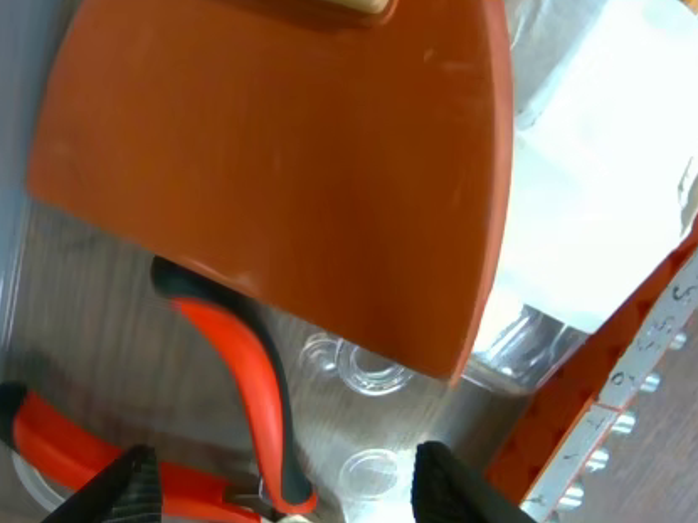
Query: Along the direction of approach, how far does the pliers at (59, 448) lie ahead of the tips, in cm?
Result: Roughly 3.5 cm.
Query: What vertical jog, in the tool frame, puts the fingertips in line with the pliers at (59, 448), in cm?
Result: 2.8 cm down.
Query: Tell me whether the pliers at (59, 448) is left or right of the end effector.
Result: Left.
